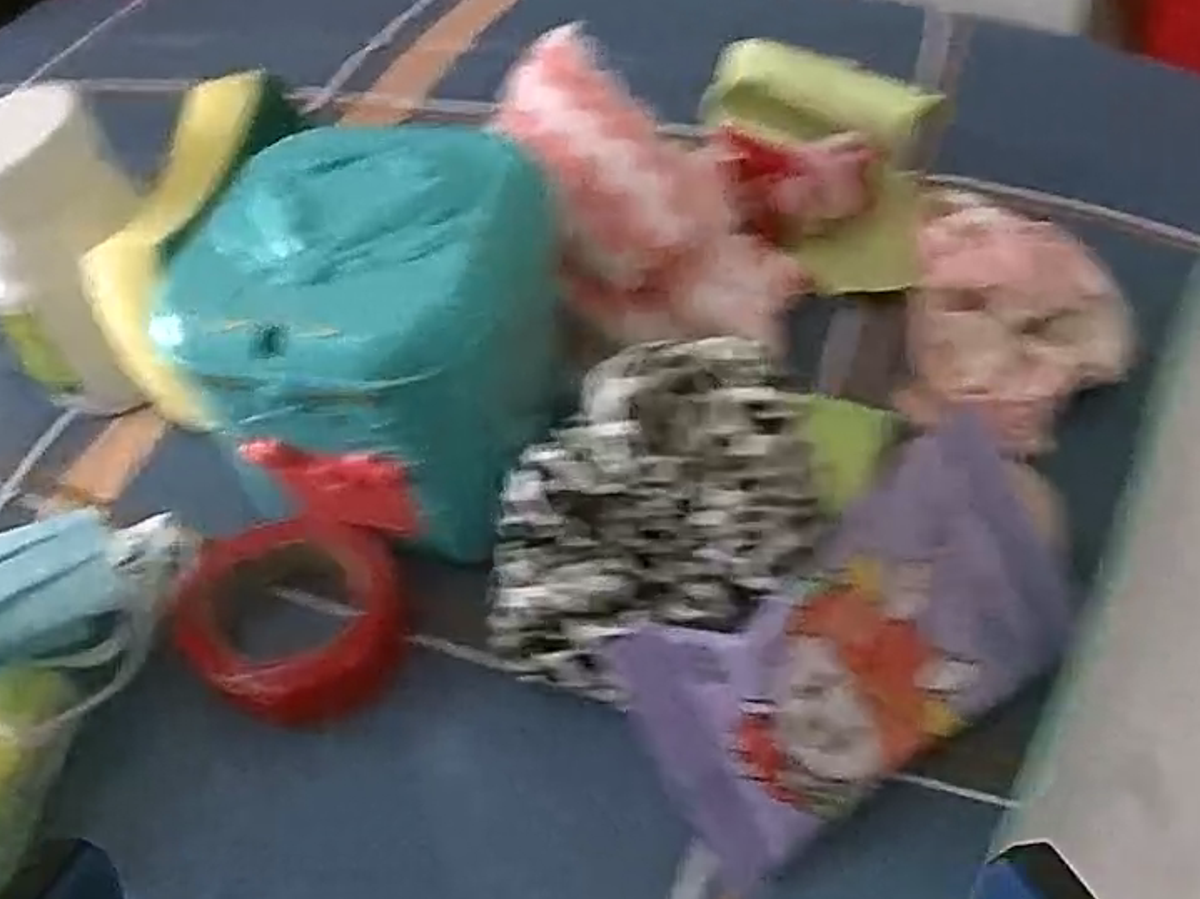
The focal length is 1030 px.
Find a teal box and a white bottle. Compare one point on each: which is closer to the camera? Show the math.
Teal box: at (366, 291), depth ≈ 20.0 cm
White bottle: at (22, 179), depth ≈ 24.2 cm
Compare the depths: 20.0 < 24.2
Answer: teal box
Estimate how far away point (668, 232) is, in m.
0.248
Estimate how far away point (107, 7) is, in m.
0.522
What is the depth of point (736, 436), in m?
0.190
